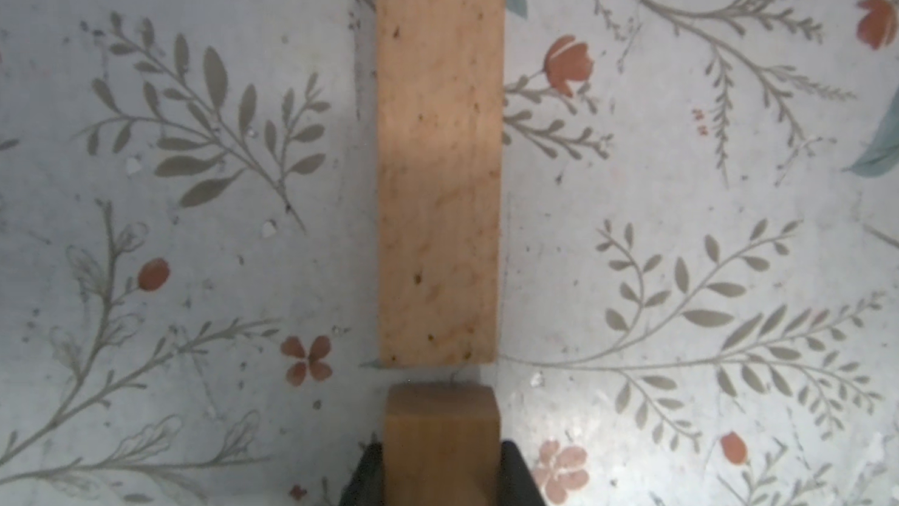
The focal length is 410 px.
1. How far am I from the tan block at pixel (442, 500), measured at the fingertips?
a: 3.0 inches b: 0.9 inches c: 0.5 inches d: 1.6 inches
c
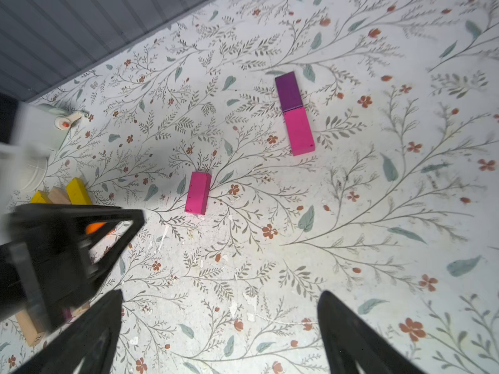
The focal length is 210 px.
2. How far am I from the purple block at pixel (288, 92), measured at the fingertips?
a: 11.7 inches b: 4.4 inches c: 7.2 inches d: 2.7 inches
a
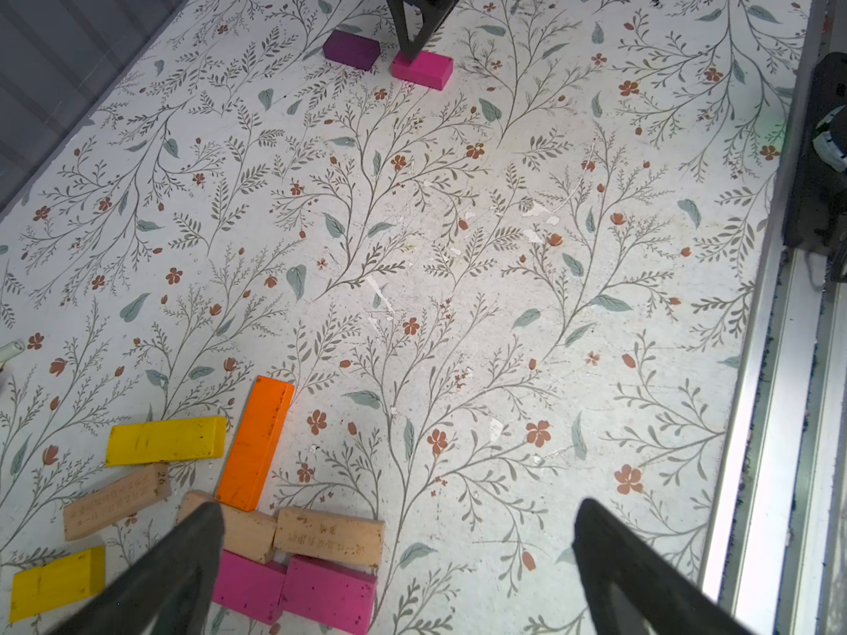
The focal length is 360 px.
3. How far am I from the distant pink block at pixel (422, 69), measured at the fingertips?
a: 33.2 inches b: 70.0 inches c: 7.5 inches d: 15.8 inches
d
